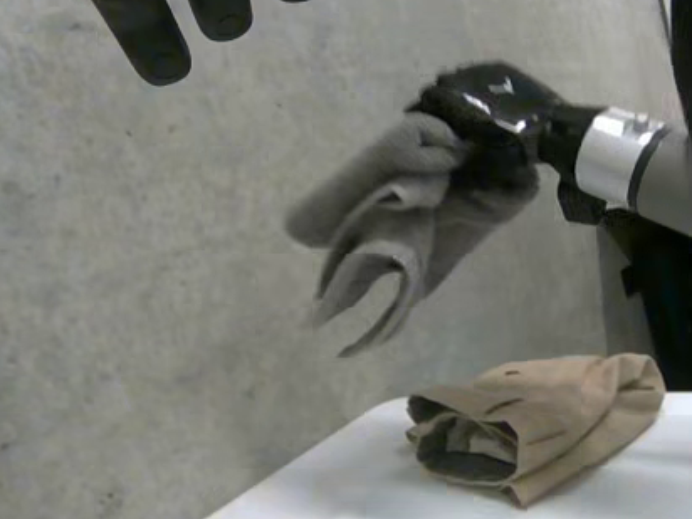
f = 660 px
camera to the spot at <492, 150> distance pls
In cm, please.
47.6 cm
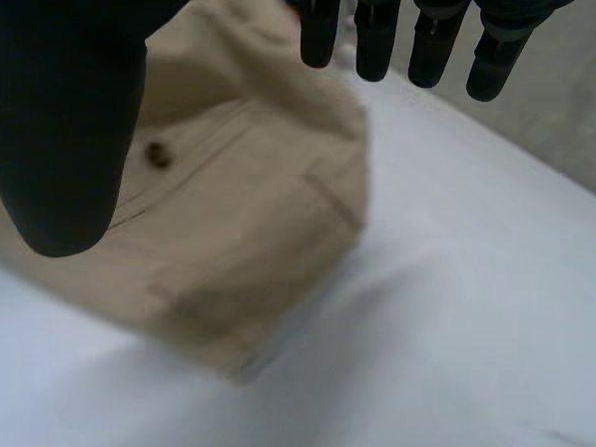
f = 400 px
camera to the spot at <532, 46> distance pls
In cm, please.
61.2 cm
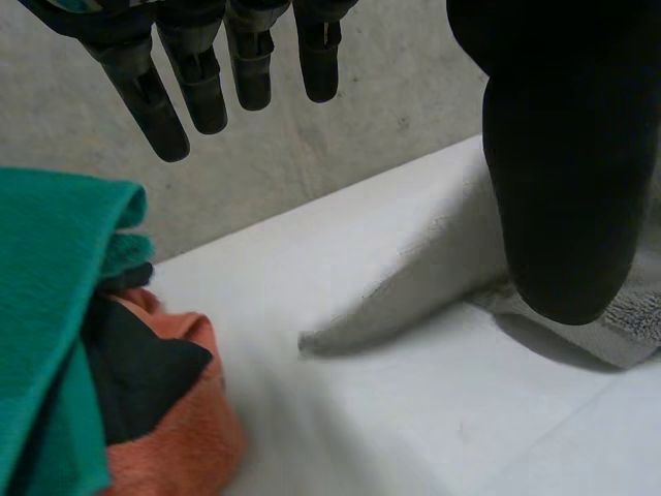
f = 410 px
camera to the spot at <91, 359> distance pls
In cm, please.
23.9 cm
